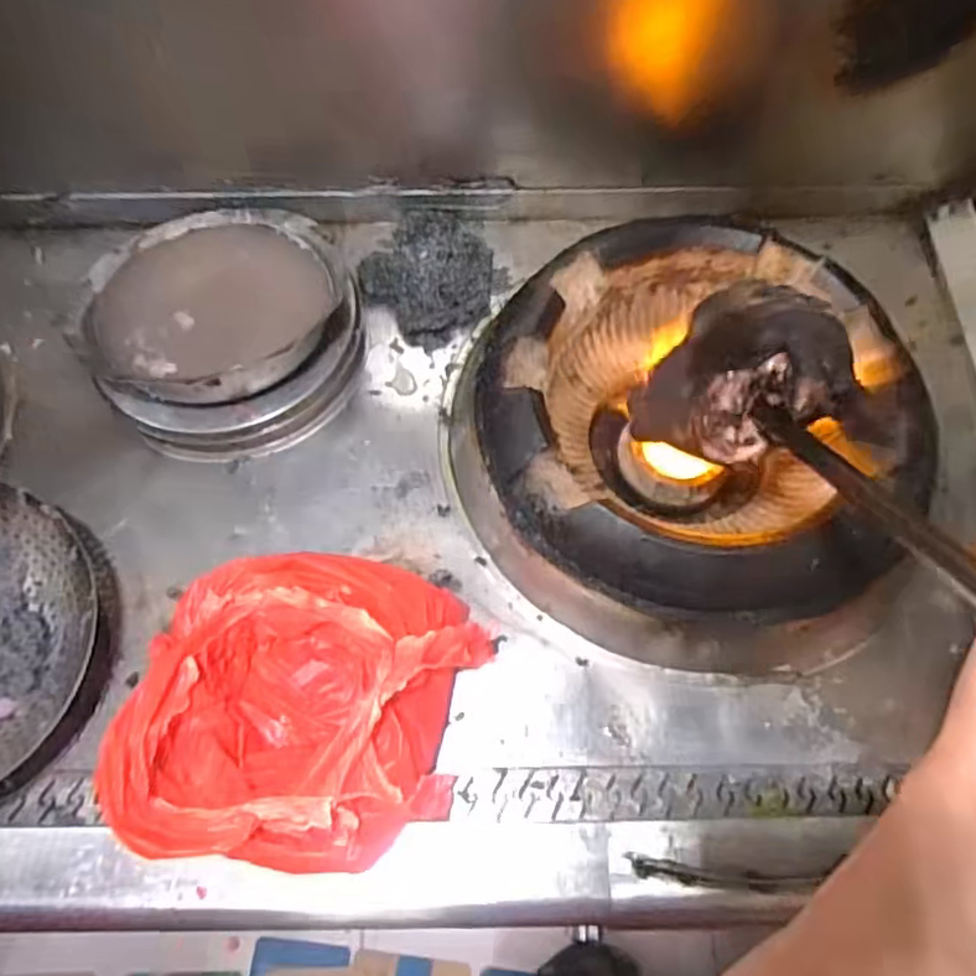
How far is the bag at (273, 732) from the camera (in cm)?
66.6
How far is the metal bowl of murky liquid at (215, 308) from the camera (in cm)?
82.9
